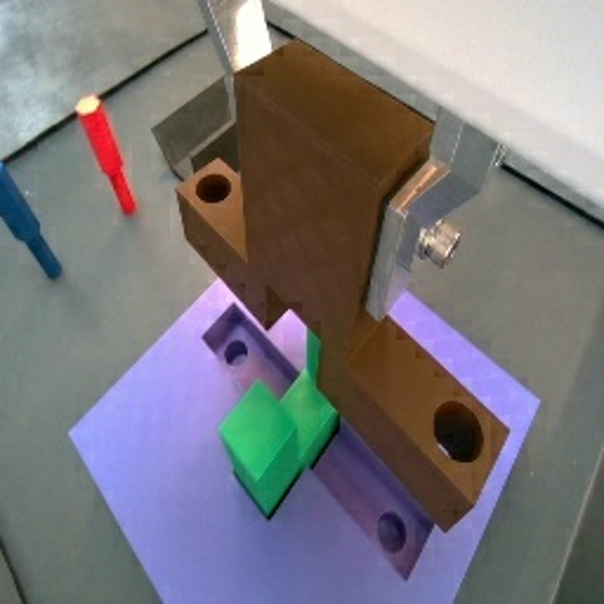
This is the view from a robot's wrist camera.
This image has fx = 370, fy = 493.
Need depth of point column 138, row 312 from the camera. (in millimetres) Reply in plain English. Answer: That's 359mm.
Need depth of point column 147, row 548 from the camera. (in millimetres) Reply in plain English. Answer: That's 218mm.
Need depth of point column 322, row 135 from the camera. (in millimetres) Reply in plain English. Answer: That's 113mm.
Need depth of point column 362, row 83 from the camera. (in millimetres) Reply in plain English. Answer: That's 128mm.
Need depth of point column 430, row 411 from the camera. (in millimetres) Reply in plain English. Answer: That's 151mm.
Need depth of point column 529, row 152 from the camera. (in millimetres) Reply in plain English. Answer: That's 62mm.
